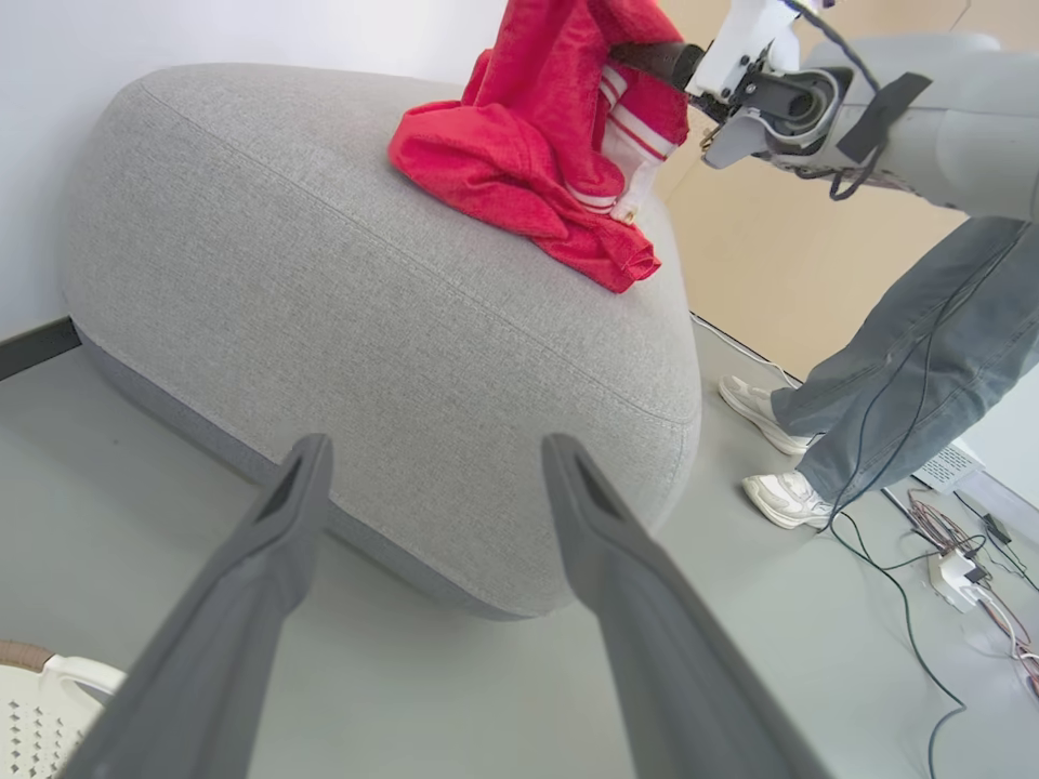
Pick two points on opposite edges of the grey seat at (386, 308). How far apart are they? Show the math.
True size ≈ 50.2 cm
Edges: (88, 139), (686, 478)
Apparent size = sqrt((686 - 88)^2 + (478 - 139)^2) = 687 px
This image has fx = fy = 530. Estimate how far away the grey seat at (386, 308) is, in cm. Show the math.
Distance from the camera = focal length * true size / apparent size = 530 * 50.2 / 687 = 38.7 cm
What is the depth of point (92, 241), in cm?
39.6
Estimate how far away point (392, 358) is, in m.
0.362
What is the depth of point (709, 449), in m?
1.070
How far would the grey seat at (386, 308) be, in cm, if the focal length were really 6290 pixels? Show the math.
Distance from the camera = focal length * true size / apparent size = 6290 * 50.2 / 687 = 459.6 cm
